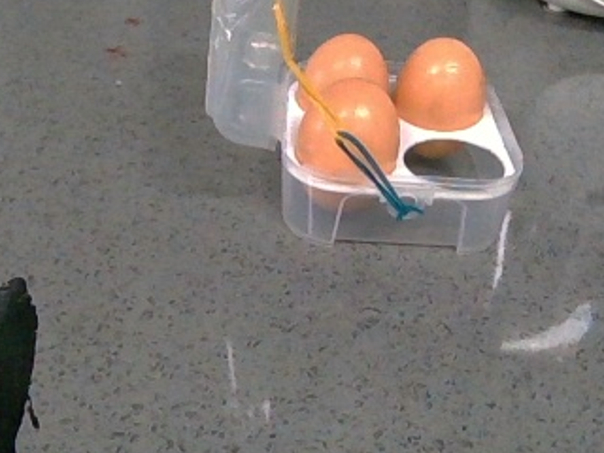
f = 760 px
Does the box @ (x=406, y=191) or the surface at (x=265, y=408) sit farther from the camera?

the box @ (x=406, y=191)

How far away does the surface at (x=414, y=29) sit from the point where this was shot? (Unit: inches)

approx. 19.7 in

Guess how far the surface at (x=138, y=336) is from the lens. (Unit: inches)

approx. 10.6 in

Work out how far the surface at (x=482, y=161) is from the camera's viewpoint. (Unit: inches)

approx. 12.6 in

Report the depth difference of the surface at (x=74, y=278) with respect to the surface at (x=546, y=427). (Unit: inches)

approx. 1.5 in

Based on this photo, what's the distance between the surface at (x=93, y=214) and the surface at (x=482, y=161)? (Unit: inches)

approx. 6.6 in

